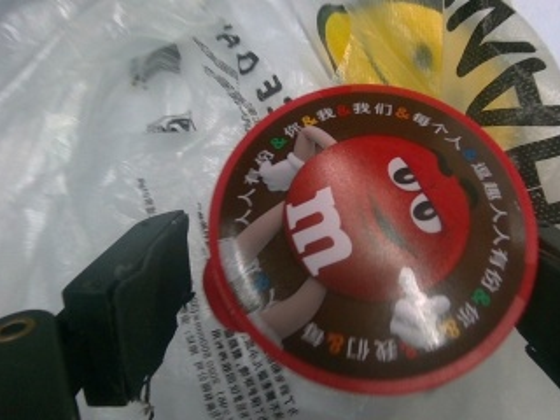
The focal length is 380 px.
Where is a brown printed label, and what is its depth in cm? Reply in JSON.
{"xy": [371, 237], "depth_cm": 7.0}
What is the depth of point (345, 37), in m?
0.17
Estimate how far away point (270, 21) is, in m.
0.19
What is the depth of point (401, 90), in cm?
8.5
